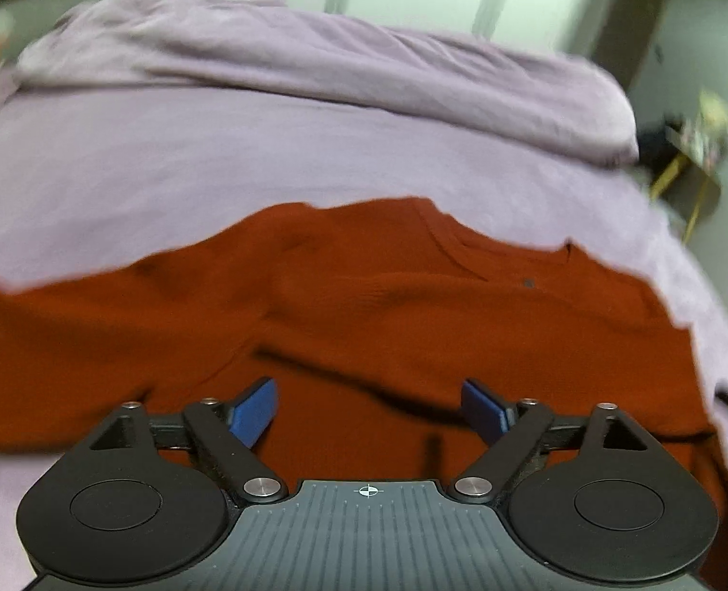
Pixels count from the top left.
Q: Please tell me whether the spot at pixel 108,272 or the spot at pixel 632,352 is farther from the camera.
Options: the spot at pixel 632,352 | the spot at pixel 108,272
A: the spot at pixel 632,352
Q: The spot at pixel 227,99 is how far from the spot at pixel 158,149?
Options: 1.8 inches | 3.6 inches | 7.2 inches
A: 7.2 inches
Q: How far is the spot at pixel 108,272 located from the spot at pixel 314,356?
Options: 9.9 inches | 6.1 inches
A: 6.1 inches
